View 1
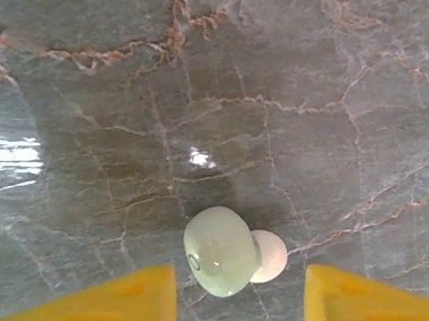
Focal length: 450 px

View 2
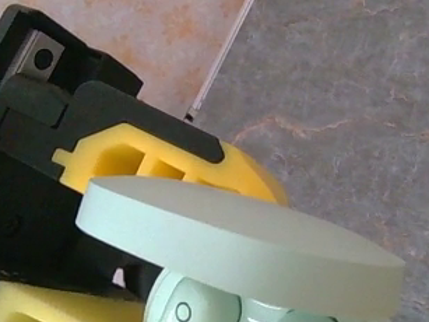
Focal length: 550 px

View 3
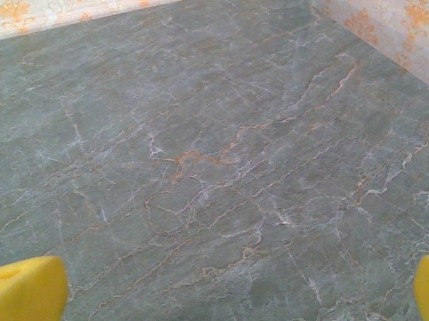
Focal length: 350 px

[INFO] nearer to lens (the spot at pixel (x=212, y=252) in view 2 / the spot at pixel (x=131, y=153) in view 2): the spot at pixel (x=212, y=252) in view 2
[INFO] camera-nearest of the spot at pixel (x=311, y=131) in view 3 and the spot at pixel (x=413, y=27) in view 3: the spot at pixel (x=311, y=131) in view 3
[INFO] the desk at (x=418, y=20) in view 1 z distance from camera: 89 mm
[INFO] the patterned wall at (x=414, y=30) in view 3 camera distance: 324 mm
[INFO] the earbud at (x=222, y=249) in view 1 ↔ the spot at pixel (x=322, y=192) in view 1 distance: 30 mm
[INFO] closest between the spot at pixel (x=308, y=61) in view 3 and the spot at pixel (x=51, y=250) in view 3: the spot at pixel (x=51, y=250) in view 3
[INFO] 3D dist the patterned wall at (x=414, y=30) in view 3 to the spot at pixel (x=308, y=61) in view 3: 121 mm
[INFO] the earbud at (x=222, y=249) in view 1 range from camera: 100 mm
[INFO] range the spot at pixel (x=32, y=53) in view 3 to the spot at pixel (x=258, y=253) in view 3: 315 mm
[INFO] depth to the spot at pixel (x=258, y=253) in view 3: 186 mm
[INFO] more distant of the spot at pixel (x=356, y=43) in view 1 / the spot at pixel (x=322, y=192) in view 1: the spot at pixel (x=322, y=192) in view 1
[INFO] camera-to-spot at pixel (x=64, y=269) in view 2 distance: 166 mm
